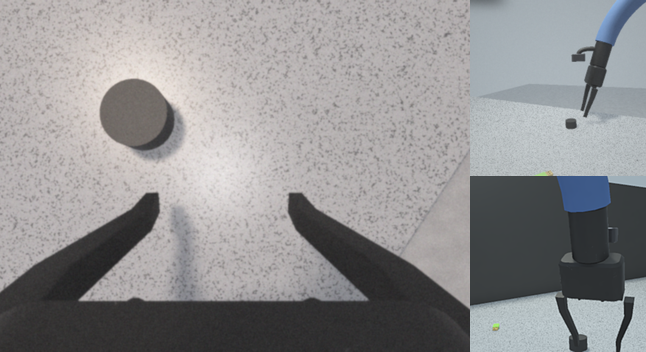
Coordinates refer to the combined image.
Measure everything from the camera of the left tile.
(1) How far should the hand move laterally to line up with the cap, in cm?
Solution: Roughly 4.3 centimeters to the left for the cap.
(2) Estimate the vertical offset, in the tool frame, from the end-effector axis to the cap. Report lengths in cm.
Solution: Roughly 4.0 centimeters up.
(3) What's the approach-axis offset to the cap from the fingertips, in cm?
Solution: Looks like 1.8 centimeters.
